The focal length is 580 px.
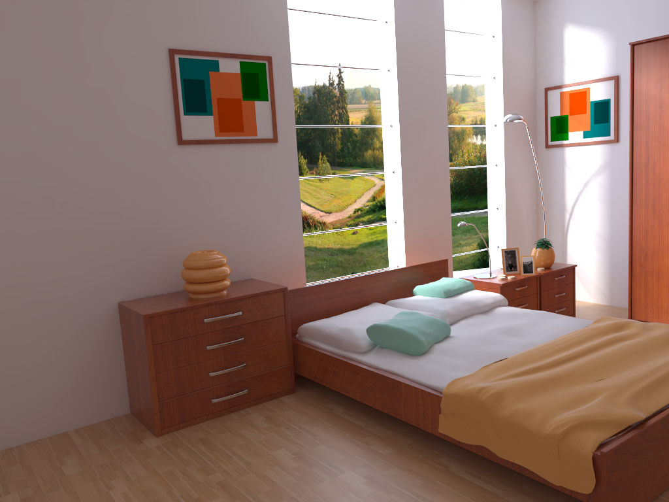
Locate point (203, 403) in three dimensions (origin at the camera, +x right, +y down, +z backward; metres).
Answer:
(-0.68, 0.79, -2.99)

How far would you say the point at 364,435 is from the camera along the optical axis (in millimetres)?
2739

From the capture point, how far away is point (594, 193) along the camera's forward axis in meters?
4.81

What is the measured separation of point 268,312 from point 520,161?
2.95 meters

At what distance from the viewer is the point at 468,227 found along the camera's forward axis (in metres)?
6.96

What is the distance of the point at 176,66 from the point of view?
3186mm

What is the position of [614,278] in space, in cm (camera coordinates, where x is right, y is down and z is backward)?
(230, 23, -476)

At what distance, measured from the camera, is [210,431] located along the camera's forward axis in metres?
2.89

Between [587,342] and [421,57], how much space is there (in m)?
2.43

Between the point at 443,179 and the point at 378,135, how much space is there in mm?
2153

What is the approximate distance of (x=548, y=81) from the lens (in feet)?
16.4

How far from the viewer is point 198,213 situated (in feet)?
10.9

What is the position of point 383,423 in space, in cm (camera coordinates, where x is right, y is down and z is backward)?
(24, 85, -285)

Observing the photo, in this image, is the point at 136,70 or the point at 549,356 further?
the point at 136,70

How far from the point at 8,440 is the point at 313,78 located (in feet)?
14.8

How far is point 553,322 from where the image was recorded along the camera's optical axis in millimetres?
3334

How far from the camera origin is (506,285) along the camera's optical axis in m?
3.94

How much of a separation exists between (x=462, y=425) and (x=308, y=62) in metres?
4.66

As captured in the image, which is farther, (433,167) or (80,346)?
(433,167)

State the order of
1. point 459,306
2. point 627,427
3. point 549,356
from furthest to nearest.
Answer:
point 459,306, point 549,356, point 627,427

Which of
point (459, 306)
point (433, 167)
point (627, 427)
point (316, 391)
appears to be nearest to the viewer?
point (627, 427)

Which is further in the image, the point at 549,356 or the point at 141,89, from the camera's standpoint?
the point at 141,89

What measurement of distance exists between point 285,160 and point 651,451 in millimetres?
2496
